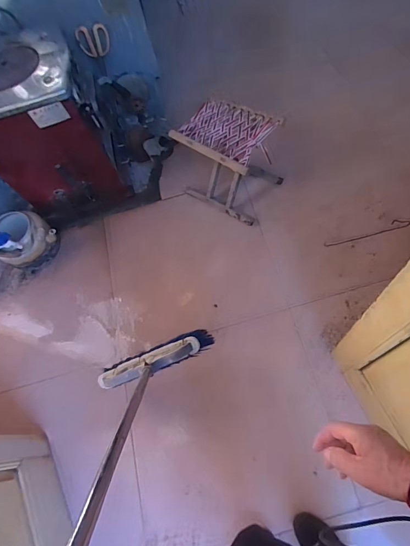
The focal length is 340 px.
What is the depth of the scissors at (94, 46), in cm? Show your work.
Edges: (95, 23), (104, 76)
True size across the line of sight ≈ 20.3 cm
Size in the image = √((104 - 95)² + (76 - 23)²) = 54 px
Depth = focal length × true size / size in the image = 340 × 20.3 / 54 = 127.8 cm
